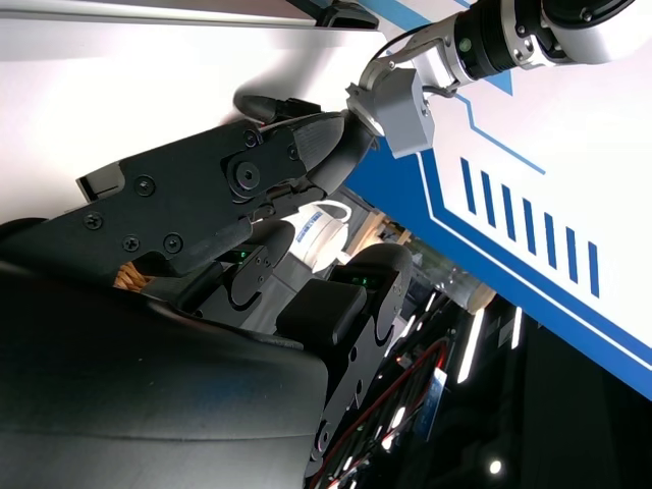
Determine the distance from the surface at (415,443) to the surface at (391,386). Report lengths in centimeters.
86.7 centimeters.
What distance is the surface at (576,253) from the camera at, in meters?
1.050 meters.
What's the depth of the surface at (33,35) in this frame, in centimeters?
17.7 centimeters.
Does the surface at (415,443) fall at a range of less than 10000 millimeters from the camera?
Yes.
